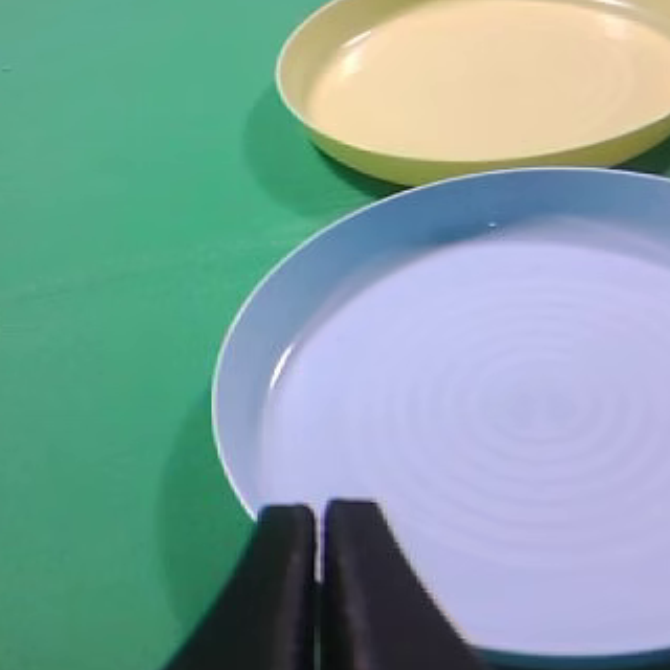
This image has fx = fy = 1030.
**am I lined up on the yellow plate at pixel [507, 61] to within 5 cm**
nope

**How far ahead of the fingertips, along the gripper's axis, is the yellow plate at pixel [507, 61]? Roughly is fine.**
40 cm

